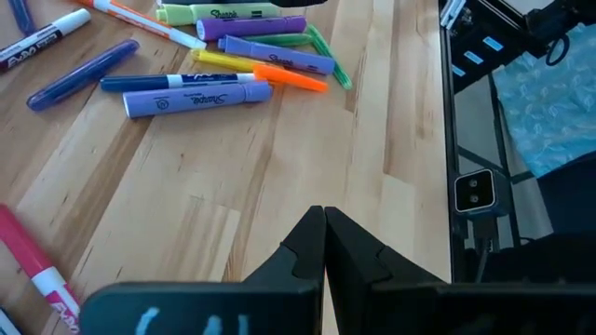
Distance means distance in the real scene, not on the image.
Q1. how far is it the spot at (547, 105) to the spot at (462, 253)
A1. Close to 229.9 centimeters.

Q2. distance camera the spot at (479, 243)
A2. Roughly 30.9 centimeters.

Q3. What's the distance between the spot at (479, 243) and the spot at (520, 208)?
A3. Just about 203.6 centimeters.

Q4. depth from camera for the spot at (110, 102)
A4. Roughly 22.3 centimeters from the viewpoint.

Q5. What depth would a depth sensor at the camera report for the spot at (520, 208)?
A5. Around 192.2 centimeters.

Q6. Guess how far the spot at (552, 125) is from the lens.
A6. Looks like 193.9 centimeters.

